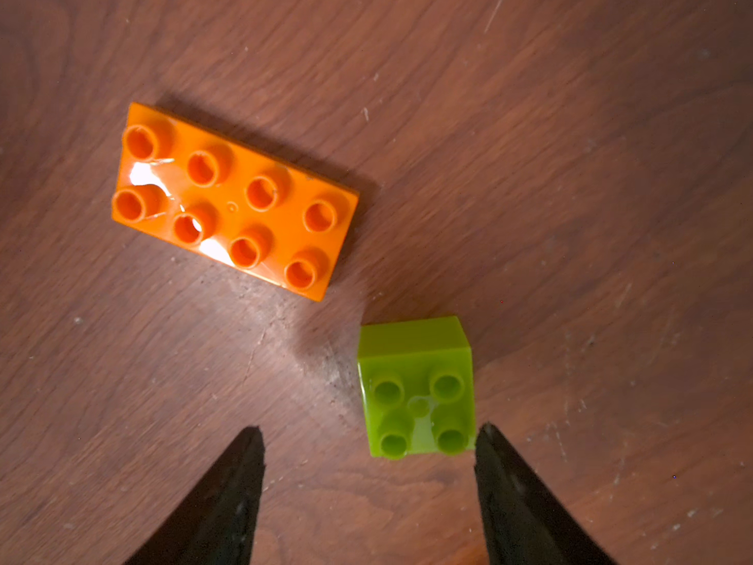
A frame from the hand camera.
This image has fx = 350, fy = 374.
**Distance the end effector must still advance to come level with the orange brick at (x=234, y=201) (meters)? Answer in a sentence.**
Moving straight along its axis, the tool tip reaches the level of the orange brick at (x=234, y=201) after 0.03 m.

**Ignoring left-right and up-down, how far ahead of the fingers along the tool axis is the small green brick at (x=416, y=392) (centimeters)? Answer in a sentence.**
For the fingertips to be even with the small green brick at (x=416, y=392), the arm must advance 1 cm.

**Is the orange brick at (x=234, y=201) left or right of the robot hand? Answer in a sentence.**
For alignment with the orange brick at (x=234, y=201), the direction of travel is left.

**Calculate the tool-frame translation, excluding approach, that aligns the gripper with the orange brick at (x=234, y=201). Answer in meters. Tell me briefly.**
It's 0.04 m left and 0.06 m up.

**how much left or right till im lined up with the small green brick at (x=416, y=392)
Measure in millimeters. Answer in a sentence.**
The side offset from the fingertips to the small green brick at (x=416, y=392) works out to 12 mm right.

